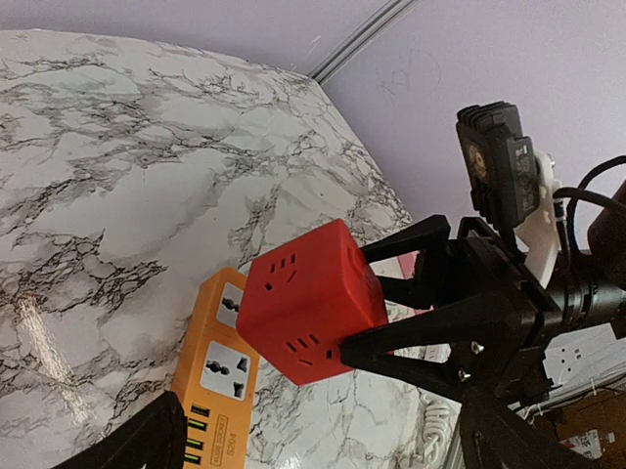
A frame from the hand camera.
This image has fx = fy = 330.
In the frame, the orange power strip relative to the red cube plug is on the left.
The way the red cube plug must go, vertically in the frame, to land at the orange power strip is down.
